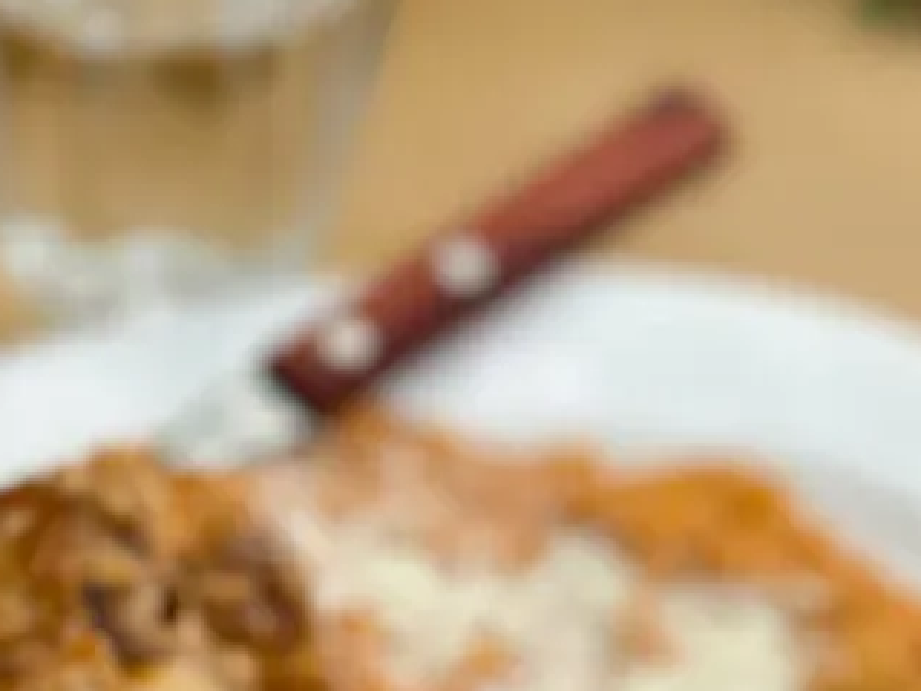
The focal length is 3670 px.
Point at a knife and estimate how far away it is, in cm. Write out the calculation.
Position in the image: (447, 286)
Opposite edges: (177, 462), (712, 107)
Apparent size = √((712 − 177)² + (462 − 107)²) = 642 px
Physical size ≈ 8.5 cm
Distance = focal length × physical size / apparent size = 3670 × 8.5 / 642 = 48.6 cm
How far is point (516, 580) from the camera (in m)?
0.462
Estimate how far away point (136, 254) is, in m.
0.521
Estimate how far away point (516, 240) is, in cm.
49.5
